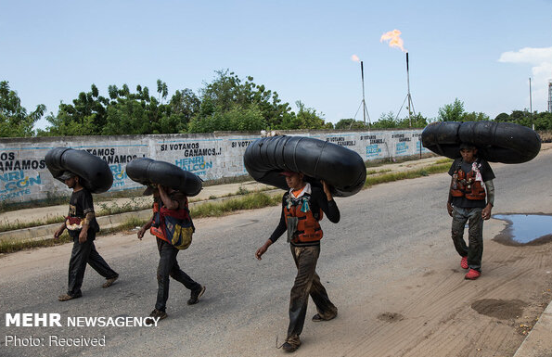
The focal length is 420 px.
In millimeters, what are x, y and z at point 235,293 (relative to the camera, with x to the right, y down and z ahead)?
(-477, 1342, 4943)

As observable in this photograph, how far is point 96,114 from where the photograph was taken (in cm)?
2538

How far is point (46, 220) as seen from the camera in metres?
9.38

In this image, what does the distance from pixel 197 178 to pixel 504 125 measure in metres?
3.58

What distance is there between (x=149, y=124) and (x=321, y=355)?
22541 millimetres

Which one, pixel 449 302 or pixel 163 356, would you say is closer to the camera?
pixel 163 356

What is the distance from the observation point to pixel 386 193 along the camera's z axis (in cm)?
1258

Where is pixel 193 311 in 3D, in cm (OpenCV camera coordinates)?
(-88, 141, 450)

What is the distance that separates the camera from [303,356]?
137 inches

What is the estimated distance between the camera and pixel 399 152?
27.2 m

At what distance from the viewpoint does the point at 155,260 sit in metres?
6.43

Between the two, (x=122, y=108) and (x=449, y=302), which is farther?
(x=122, y=108)

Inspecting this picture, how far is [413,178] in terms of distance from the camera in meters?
16.5

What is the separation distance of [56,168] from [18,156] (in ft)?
25.4

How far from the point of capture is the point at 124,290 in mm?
5158

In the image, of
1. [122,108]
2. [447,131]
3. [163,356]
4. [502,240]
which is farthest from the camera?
[122,108]

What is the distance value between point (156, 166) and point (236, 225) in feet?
15.0

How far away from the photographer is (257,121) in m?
19.8

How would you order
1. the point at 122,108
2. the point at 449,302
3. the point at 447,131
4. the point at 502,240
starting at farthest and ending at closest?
the point at 122,108, the point at 502,240, the point at 447,131, the point at 449,302

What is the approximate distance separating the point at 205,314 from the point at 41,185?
9.74m

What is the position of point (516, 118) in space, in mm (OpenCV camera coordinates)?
(39459, -9908, 69845)

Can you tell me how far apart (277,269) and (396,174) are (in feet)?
39.4

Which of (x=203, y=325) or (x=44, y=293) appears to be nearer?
(x=203, y=325)
